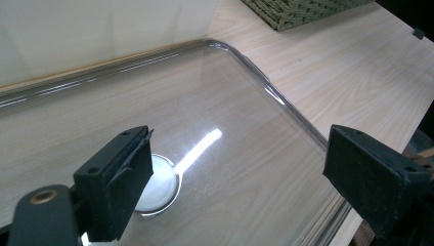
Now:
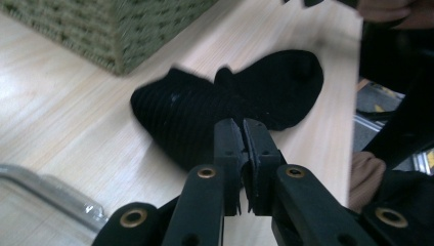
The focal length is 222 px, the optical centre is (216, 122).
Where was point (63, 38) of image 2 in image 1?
[253, 0]
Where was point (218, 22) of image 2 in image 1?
[336, 24]
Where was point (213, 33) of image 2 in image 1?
[331, 29]
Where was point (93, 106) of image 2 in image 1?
[262, 38]
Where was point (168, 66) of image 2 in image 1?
[302, 36]
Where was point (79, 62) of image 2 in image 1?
[255, 16]
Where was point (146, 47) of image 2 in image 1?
[296, 20]
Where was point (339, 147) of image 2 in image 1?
[407, 121]
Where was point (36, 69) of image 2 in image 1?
[235, 12]
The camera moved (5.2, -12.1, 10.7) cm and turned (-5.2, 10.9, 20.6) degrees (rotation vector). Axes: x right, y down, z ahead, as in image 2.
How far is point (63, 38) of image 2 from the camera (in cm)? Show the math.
Same point in image 1: (253, 0)
Lens distortion: small
Without the rotation = (253, 0) rotated by (5.2, -10.9, -20.6) degrees = (160, -26)
Shift in x = 160 − 63 = 97 px
Pixels from centre = 160 − 216 = -56 px
Depth = (focal length × move right − pixels from centre × move ahead) / shift = (222 × 5.2 − (-56) × 10.7) / 97 = (1154.4 − (-599.2)) / 97 = 1753.6 / 97 = 18.1 cm
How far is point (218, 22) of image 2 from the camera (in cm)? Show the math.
Same point in image 1: (336, 24)
Lens distortion: small
Without the rotation = (336, 24) rotated by (5.2, -10.9, -20.6) degrees = (248, -22)
Shift in y = -22 − 22 = -44 px
Pixels from centre = -22 − 122 = -144 px
Depth = (focal length × move down − pixels from centre × move ahead) / shift = (222 × (-12.1) − (-144) × 10.7) / (-44) = (-2686.2 − (-1540.8)) / (-44) = -1145.4 / (-44) = 26.0 cm
